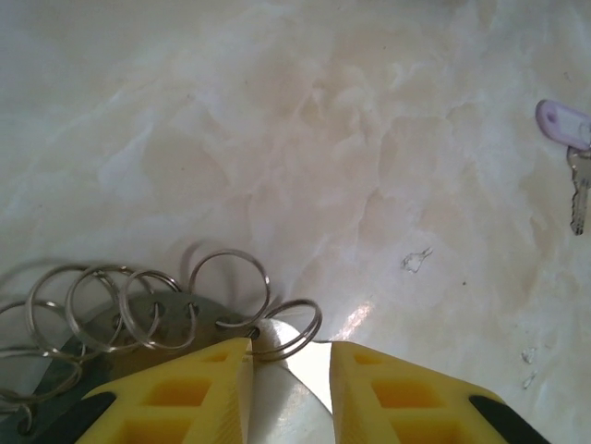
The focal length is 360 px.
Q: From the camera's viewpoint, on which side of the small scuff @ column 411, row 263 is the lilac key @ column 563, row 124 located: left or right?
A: right
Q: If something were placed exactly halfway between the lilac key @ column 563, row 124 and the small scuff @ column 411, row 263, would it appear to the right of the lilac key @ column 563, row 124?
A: no
